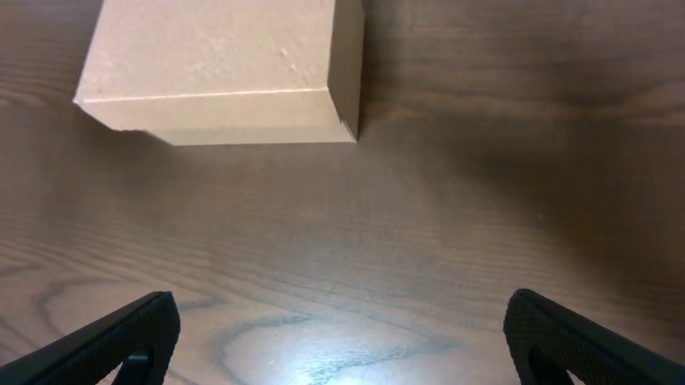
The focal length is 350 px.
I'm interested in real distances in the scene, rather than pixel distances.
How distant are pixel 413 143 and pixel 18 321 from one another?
1.414 feet

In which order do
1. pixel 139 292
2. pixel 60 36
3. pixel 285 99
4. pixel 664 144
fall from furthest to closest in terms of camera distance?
pixel 60 36
pixel 139 292
pixel 664 144
pixel 285 99

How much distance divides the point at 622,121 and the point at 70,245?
0.517m

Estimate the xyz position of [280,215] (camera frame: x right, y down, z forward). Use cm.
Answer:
(-5.2, 2.2, 31.0)

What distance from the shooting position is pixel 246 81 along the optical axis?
22.2cm

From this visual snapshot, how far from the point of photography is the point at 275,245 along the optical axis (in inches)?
12.02

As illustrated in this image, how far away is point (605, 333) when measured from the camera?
0.226 feet

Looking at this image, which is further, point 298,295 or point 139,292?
point 139,292

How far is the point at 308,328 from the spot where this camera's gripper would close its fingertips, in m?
0.205

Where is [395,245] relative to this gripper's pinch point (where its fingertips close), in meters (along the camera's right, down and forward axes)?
(0.046, 0.009, 0.187)

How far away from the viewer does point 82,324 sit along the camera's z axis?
333mm

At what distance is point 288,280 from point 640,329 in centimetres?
25.5

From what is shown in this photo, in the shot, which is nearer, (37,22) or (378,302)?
(378,302)

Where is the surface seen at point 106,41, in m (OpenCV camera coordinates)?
(-0.177, -0.114, 0.261)

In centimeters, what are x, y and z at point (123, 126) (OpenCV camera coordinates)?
(-17.1, -5.1, 27.4)

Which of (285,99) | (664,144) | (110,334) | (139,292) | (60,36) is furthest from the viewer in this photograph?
(60,36)

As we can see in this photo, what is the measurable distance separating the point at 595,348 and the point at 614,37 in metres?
0.315

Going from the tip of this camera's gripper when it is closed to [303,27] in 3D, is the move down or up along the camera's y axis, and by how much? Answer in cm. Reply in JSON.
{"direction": "up", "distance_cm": 14.1}

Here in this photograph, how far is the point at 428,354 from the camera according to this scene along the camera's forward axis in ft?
0.847

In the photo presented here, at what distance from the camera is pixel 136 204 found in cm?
34.9

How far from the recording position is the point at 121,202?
354 mm

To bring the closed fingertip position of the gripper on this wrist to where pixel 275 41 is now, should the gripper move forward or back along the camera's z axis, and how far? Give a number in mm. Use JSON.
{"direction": "forward", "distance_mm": 130}

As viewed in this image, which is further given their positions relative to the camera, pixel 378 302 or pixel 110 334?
pixel 378 302

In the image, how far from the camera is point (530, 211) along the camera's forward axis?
26.4cm

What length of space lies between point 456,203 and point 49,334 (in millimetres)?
407

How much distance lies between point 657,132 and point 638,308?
13.0 centimetres

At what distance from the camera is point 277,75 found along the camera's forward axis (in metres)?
0.218
